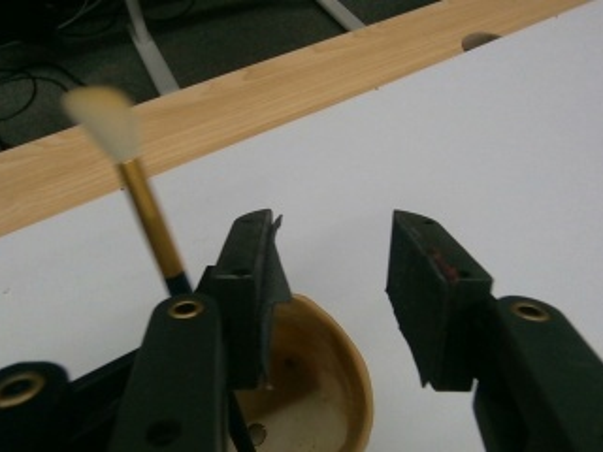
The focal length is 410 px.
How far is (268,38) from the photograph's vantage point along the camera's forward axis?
1482 mm

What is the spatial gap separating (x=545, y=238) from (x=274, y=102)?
0.719 ft

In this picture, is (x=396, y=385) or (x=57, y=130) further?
(x=57, y=130)

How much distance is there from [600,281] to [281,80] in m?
0.270

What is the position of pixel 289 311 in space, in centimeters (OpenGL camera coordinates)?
(-0.4, -3.0, -14.5)

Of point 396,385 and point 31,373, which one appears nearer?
point 31,373

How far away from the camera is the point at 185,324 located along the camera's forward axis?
68 millimetres

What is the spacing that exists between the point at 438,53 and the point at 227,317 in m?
0.372

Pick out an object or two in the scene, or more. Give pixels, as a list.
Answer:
- cup (321, 375)
- paintbrush (147, 221)

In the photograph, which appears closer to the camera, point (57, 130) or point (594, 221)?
point (594, 221)

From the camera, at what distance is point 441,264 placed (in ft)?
0.264

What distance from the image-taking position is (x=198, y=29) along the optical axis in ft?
4.912

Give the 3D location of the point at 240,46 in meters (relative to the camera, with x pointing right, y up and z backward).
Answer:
(-0.220, 0.644, -1.448)

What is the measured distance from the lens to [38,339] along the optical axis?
20.3 cm

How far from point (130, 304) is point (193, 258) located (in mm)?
40

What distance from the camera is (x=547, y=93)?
1.038ft

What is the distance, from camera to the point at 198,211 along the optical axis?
248mm

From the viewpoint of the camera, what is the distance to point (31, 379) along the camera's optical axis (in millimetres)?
59
